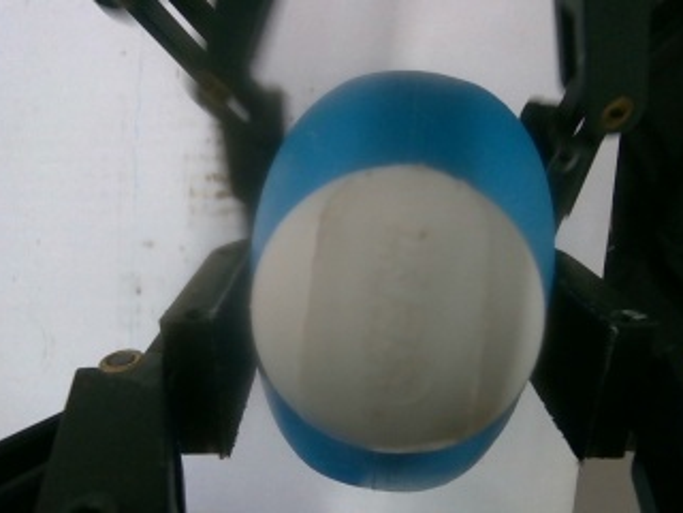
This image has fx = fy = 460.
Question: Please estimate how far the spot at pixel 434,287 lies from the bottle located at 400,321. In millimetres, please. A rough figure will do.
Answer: 7

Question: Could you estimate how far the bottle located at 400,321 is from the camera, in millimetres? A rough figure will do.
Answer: 67

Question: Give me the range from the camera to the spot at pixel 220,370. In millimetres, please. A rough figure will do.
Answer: 76

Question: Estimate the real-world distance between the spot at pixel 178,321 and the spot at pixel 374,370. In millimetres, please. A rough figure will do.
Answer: 31

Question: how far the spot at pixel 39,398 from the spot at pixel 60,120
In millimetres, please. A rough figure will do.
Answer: 191

